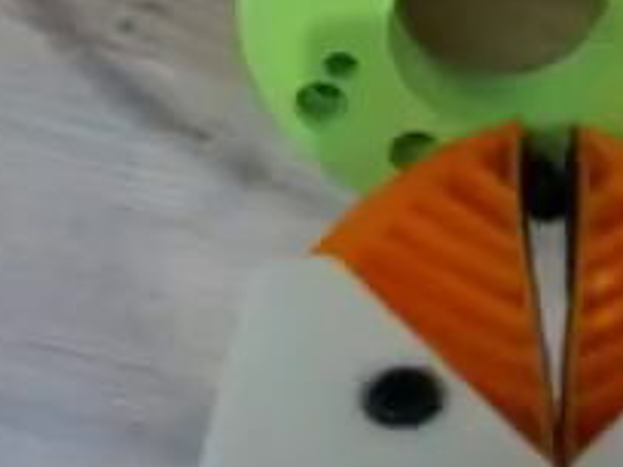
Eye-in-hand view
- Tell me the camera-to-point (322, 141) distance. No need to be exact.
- Approximately 0.21 metres.
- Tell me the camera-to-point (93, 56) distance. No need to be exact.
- Approximately 0.22 metres.
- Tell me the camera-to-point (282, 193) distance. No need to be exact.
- Approximately 0.24 metres.
